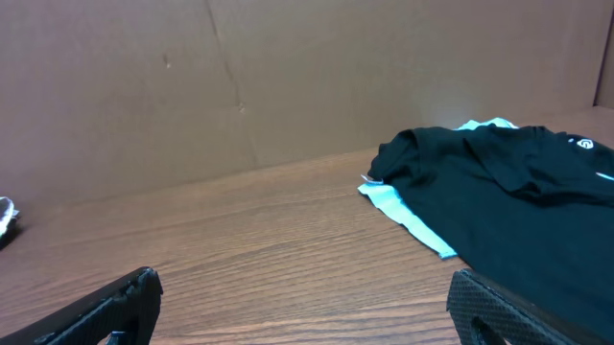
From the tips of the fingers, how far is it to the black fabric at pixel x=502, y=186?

36.7 centimeters

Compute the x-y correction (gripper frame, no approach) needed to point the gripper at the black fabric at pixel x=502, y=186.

23.7 centimeters right, 10.0 centimeters down

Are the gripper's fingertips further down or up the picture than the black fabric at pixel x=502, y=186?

down

